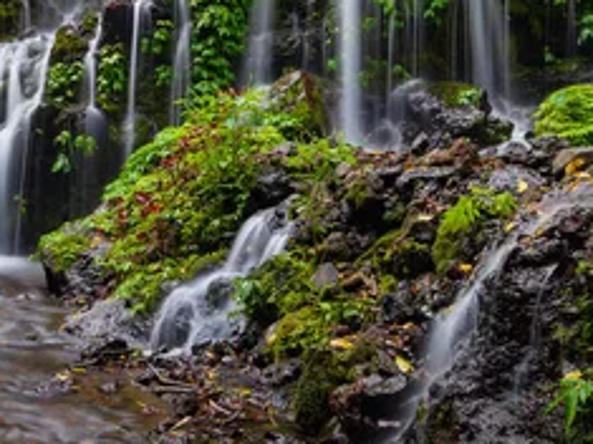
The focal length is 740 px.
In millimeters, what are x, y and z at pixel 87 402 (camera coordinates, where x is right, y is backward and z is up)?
(-1284, -4524, -1094)

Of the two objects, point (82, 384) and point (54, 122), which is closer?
point (82, 384)

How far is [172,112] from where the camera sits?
10.3 meters

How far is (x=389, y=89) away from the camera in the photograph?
10.6 m

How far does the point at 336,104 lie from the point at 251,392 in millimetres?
5925

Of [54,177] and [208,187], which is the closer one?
[208,187]

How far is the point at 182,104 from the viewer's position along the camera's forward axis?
32.9 ft

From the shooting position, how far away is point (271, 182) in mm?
6645

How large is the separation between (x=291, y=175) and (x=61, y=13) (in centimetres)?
793

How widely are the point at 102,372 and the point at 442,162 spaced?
280cm

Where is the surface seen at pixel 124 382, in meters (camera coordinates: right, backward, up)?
(-1.14, -4.92, -1.05)

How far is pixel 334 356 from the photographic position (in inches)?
176

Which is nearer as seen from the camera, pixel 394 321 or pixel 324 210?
pixel 394 321

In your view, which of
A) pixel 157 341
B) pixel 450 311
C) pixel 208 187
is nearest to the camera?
pixel 450 311

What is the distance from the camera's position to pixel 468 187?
502cm

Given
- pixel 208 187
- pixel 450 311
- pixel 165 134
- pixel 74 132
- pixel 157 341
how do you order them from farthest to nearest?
1. pixel 74 132
2. pixel 165 134
3. pixel 208 187
4. pixel 157 341
5. pixel 450 311

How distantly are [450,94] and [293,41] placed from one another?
2.41 m

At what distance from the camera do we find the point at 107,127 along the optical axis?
10201 mm

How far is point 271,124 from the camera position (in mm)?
7698

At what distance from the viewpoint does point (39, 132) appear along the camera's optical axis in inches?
401

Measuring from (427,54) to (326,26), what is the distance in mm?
1494

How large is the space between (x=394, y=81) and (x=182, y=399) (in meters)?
7.08

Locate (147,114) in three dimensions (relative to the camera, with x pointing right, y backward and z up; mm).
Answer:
(-2125, -10300, 1524)
